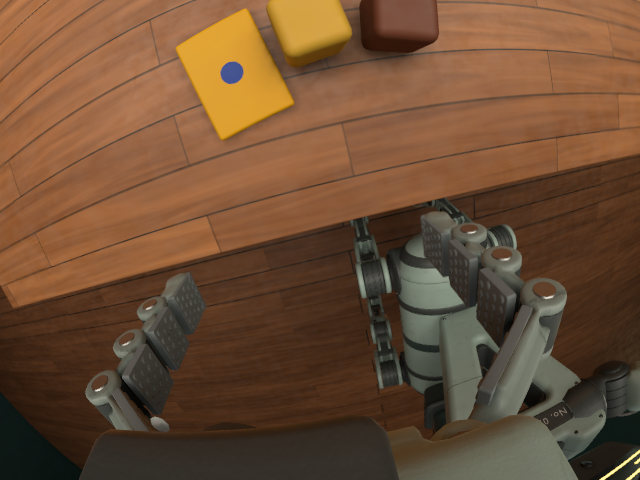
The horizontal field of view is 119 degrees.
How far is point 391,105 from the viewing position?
451 mm

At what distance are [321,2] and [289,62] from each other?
0.10 metres

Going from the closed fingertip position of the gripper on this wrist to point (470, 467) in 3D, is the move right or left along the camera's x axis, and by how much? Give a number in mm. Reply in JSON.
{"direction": "right", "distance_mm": 26}

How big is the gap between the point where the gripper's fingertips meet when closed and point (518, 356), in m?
0.11

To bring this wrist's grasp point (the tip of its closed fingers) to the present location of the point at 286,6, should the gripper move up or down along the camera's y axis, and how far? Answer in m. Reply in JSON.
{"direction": "up", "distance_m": 0.290}

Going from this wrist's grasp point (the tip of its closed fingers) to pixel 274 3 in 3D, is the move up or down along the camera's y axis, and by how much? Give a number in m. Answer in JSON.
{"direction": "up", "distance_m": 0.295}

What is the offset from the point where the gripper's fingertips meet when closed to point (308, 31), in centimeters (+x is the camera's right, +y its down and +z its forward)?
(-0.7, -25.9, 15.9)

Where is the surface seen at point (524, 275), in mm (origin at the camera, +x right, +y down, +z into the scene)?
(1189, 206, 1516)

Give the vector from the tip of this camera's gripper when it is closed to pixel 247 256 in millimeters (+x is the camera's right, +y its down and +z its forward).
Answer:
(-319, 62, 1209)

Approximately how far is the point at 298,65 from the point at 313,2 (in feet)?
0.35

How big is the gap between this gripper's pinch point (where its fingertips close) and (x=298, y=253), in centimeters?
122.2

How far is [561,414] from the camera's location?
34.9 centimetres

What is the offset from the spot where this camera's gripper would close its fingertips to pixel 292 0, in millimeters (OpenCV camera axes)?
(-26, -297, 141)

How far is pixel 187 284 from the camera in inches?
5.54

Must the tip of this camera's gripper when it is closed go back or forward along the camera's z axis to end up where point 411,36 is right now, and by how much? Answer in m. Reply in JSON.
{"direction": "forward", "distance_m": 0.168}

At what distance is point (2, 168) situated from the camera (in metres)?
0.42

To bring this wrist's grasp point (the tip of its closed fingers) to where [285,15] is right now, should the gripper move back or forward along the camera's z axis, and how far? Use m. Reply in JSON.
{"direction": "forward", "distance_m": 0.149}

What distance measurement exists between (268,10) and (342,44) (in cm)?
10.3

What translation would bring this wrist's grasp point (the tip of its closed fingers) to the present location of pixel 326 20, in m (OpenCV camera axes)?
(0.014, -0.273, 0.154)

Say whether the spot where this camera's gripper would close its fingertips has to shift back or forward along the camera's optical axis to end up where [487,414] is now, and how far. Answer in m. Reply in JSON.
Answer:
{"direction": "back", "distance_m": 0.096}
